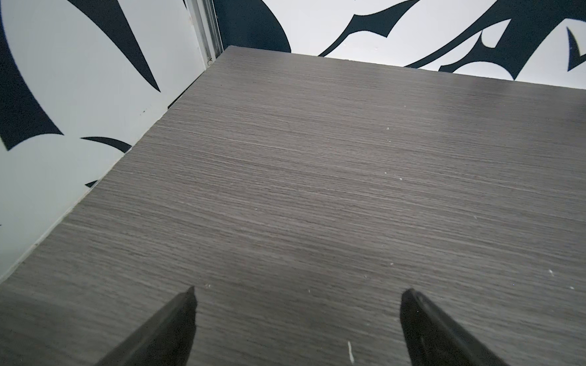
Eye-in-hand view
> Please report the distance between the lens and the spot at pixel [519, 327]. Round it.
14 cm
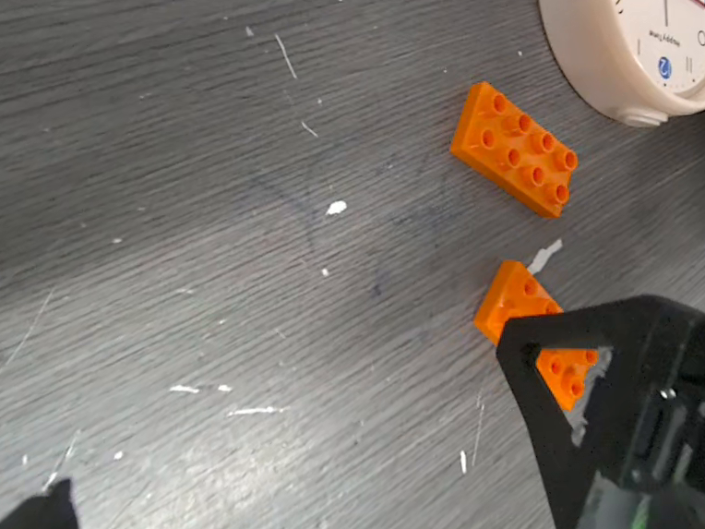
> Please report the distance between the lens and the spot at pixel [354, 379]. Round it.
24 cm
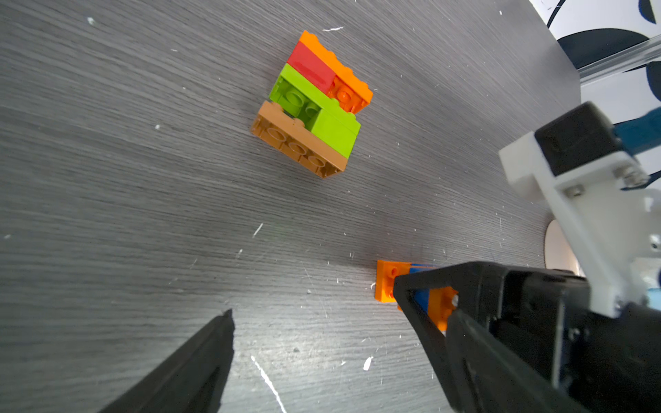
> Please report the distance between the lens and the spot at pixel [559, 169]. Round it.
11 cm
